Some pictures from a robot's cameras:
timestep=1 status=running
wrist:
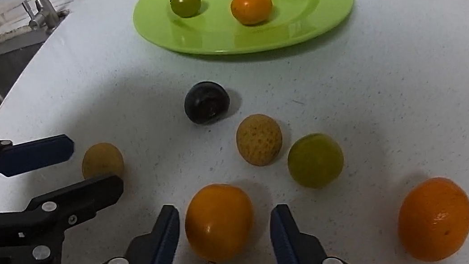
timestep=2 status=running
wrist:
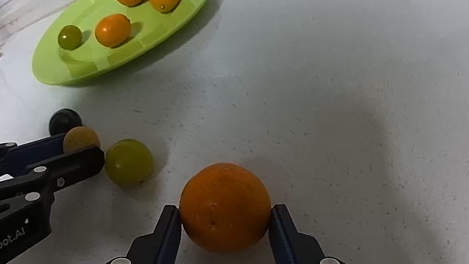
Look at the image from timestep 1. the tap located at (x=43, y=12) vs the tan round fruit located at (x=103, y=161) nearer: the tan round fruit
